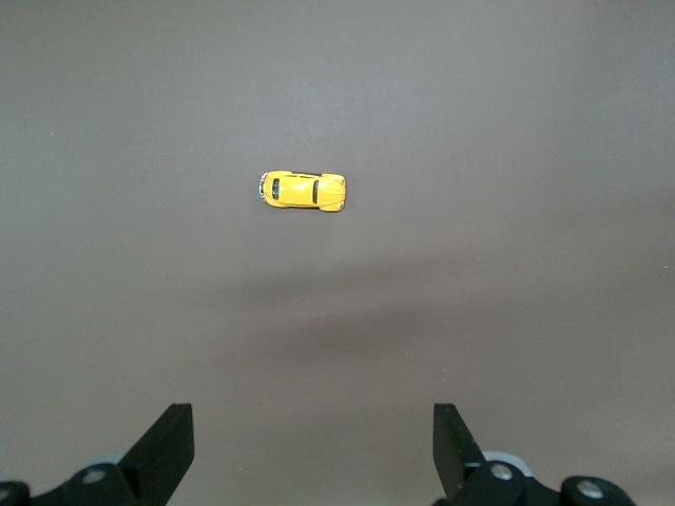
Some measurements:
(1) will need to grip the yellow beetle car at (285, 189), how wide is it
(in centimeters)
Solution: 4.2 centimeters
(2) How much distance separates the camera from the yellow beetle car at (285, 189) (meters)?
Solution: 0.505 meters
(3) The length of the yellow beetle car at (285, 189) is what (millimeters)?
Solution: 110 millimeters
